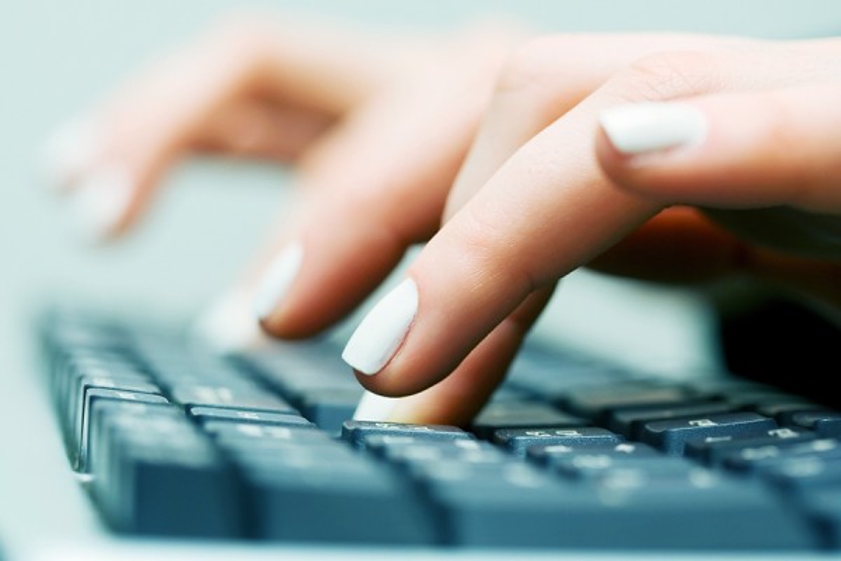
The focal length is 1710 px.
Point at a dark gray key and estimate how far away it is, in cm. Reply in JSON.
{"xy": [621, 515], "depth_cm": 18.2}
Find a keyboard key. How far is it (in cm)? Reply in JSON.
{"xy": [335, 504], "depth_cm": 18.2}
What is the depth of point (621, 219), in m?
0.239
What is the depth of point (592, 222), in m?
0.239
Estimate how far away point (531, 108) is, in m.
0.269
